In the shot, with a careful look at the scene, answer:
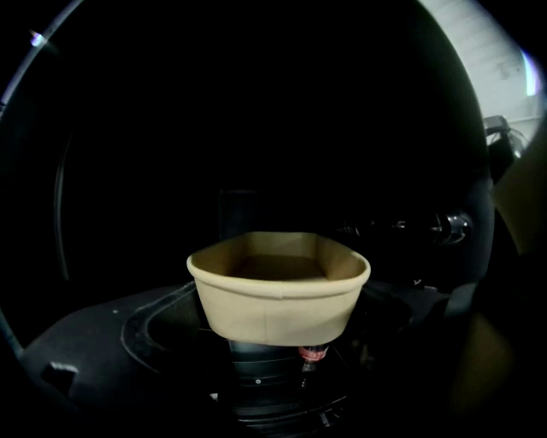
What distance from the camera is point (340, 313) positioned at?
5.9 centimetres

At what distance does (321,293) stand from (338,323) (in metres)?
0.032

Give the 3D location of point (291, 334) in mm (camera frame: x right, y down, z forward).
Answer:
(9, 64, 57)

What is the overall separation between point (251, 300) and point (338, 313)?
0.048 metres

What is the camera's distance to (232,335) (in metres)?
0.063

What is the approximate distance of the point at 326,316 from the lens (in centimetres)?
5.7

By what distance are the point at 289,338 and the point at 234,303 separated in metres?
0.037

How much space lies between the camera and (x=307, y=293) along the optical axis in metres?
0.054

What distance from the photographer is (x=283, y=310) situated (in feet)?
0.183

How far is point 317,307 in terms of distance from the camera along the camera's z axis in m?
0.056

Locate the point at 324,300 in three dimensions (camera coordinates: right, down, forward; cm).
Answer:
(2.4, 4.1, 5.5)

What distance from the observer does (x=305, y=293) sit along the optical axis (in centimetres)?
5.4

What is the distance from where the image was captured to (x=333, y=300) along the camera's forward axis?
5.6 cm
